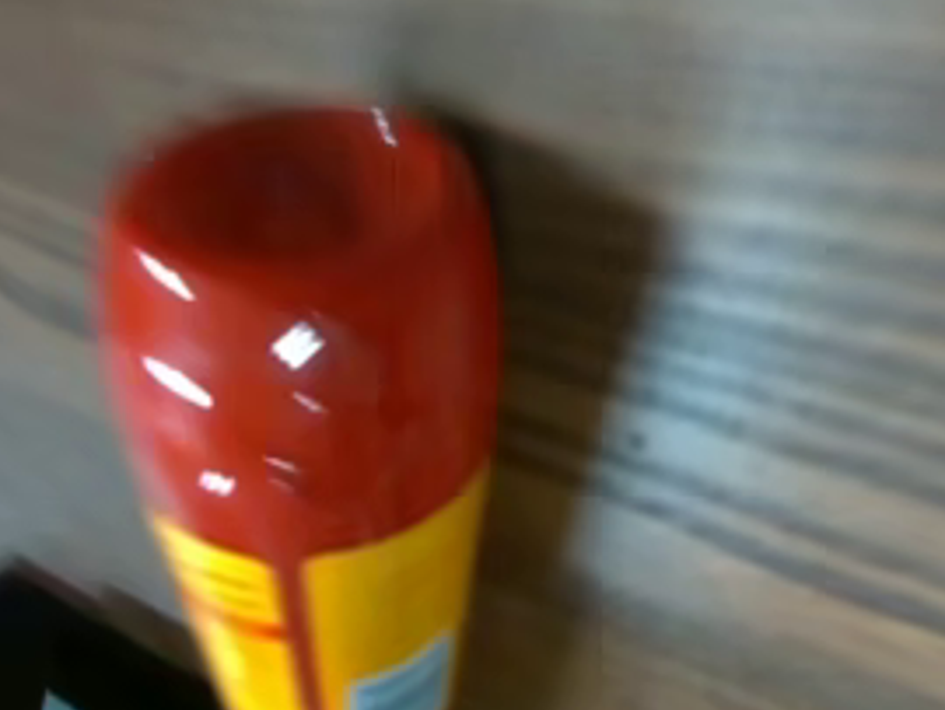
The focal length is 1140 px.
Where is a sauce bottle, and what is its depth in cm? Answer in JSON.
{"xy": [302, 288], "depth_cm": 15.6}
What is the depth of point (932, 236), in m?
0.15
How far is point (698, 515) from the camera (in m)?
0.19
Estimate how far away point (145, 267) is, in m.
0.15
